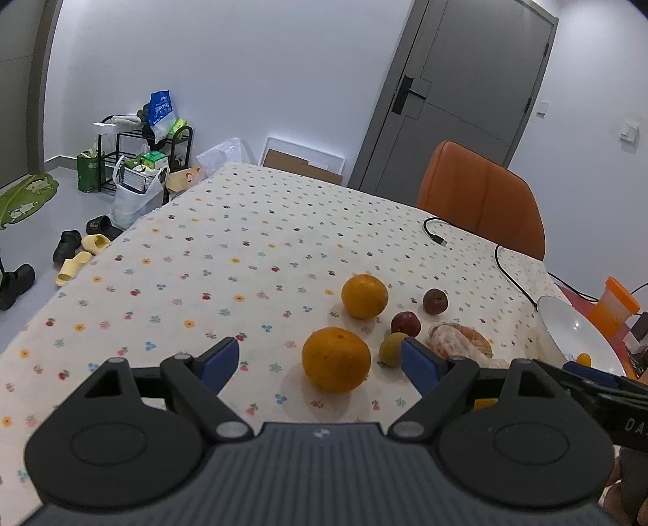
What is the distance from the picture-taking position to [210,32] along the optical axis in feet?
4.042

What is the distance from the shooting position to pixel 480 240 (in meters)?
0.538

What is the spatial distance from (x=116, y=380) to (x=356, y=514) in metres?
0.082

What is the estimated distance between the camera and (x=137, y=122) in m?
1.393

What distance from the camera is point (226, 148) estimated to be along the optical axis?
1.448m

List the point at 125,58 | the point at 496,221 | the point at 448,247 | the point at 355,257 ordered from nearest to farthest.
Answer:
the point at 355,257 → the point at 448,247 → the point at 496,221 → the point at 125,58

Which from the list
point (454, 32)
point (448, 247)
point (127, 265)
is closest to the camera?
point (127, 265)

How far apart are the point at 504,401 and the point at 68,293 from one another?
0.261 meters

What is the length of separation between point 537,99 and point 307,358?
200.7cm

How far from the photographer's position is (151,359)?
15.9 centimetres

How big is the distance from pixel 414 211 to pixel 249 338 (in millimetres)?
430

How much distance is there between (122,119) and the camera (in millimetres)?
1340

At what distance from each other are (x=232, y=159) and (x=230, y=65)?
58.5 cm

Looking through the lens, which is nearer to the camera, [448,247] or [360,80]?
[448,247]

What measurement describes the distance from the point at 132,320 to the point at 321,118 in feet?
5.281

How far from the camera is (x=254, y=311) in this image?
223mm

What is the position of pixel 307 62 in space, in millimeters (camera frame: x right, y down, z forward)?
(-77, -1119, 1346)

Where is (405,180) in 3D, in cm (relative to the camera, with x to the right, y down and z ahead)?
(48.9, -52.5, 166.3)

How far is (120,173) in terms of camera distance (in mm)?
1321

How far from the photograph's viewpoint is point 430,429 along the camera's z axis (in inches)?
2.33

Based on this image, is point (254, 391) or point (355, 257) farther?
point (355, 257)

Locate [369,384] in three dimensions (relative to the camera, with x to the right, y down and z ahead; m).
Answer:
(0.033, 0.079, 0.198)
